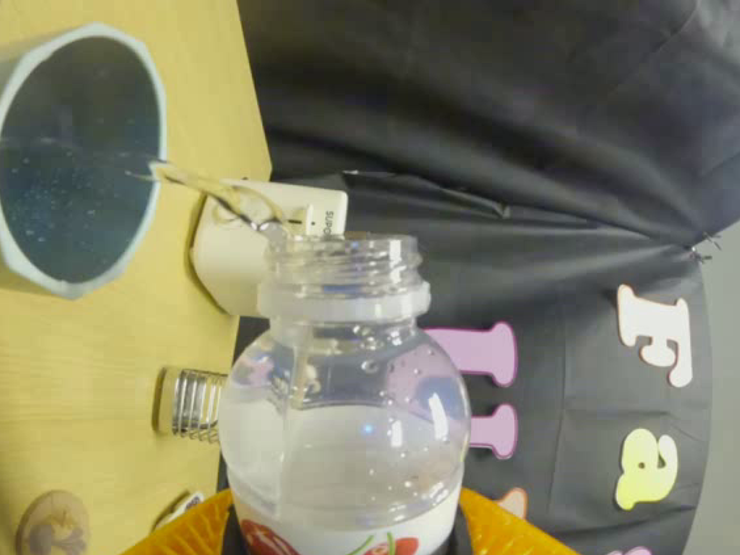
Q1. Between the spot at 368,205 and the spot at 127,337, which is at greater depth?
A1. The spot at 368,205.

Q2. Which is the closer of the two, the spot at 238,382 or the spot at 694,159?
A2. The spot at 238,382.

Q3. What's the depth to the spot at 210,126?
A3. About 53.1 cm.

